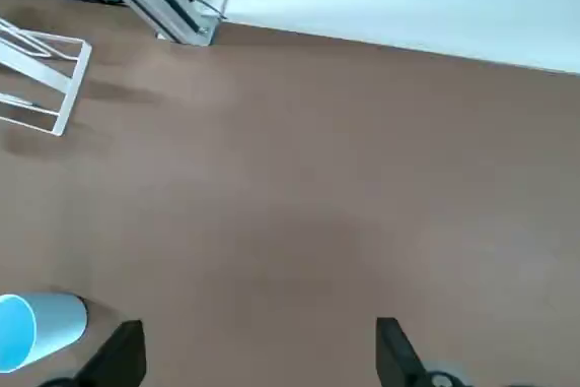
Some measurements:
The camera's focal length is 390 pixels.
Does the cup at (23, 328) lie on the left-hand or right-hand side of the gripper?
left
How far ahead along the tool axis is the cup at (23, 328) from the TCP, in cm? Roughly is fine.
27cm
